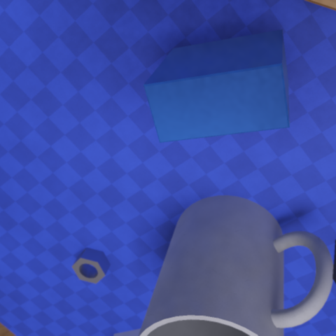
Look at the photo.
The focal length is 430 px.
Input: How far into the scene is the nut at (x=89, y=270), counting from the camera?
(A) 19.7 centimeters
(B) 37.8 centimeters
(C) 72.7 centimeters
Output: B
Input: Depth reading at the mug at (x=231, y=274)?
(A) 52.9 centimeters
(B) 24.6 centimeters
Output: B
Input: Tell me the distance from the camera to point (x=223, y=139).
(A) 29.1 centimeters
(B) 18.1 centimeters
(C) 46.9 centimeters
Output: A
